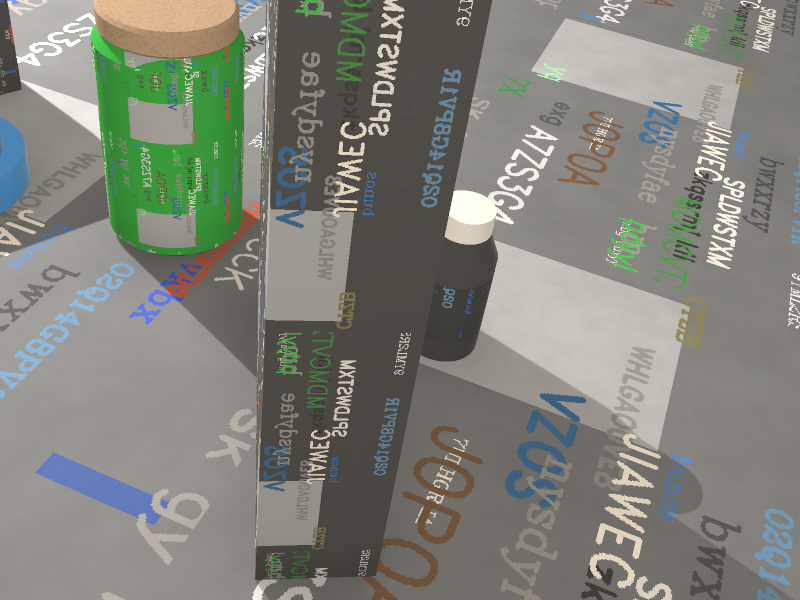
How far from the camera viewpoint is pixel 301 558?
390 mm

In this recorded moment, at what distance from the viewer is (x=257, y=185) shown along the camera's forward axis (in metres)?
0.62

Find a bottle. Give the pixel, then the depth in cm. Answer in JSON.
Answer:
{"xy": [462, 278], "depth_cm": 47.4}

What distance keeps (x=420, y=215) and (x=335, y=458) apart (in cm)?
11.8

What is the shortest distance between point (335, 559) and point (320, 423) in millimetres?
92

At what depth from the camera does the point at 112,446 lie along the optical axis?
442 millimetres

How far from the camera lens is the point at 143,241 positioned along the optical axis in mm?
540

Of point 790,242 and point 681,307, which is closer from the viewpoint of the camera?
point 681,307

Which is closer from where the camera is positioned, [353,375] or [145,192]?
[353,375]

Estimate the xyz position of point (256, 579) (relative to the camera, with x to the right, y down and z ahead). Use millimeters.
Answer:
(-63, 123, 397)

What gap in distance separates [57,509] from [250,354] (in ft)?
0.43

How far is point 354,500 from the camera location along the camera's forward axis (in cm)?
36.6

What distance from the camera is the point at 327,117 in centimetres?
24.7

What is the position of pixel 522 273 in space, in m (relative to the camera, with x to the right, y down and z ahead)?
(0.079, -0.017, 0.585)

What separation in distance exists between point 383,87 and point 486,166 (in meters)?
0.44

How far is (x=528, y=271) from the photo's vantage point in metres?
0.59

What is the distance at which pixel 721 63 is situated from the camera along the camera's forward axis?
34.16 inches

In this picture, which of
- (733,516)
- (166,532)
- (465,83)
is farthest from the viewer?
(733,516)
